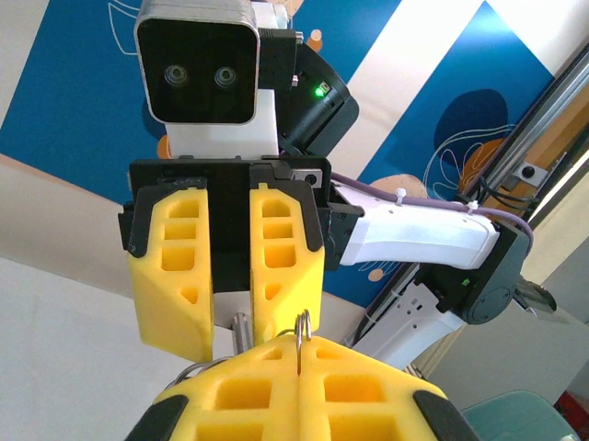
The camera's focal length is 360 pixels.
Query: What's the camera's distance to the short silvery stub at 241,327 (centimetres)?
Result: About 74.2 centimetres from the camera.
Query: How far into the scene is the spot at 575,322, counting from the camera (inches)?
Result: Roughly 72.0 inches from the viewpoint.
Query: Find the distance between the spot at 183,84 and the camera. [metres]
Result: Around 0.142 metres.
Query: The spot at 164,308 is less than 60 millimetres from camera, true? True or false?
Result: false
